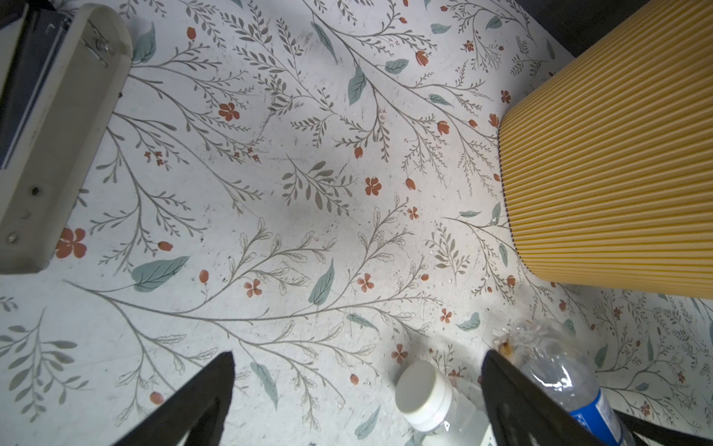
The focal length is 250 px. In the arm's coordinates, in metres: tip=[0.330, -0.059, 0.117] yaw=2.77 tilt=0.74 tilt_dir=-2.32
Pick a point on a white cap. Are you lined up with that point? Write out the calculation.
White cap: pixel (424, 389)
Going straight down, the gripper lands at: (310, 324)
Offset right in the picture ≈ 0.077 m
Offset up in the picture ≈ -0.040 m
Picture right, in the arm's axes = (cos(yaw), sin(yaw)) = (cos(2.77), sin(2.77)) = (-0.932, 0.363)
Picture up, in the arm's axes = (-sin(yaw), cos(yaw)) = (-0.363, -0.932)
Move = offset right × picture right + offset up × picture up = 0.077 × (-0.932, 0.363) + (-0.040) × (-0.363, -0.932) = (-0.057, 0.065) m
Target = tip + move = (0.330, -0.059) + (-0.057, 0.065) = (0.273, 0.006) m
Length of the move = √((-0.057)² + 0.065²) = 0.086 m
Lined up (within 0.02 m)? 0.086 ≥ 0.02, so no
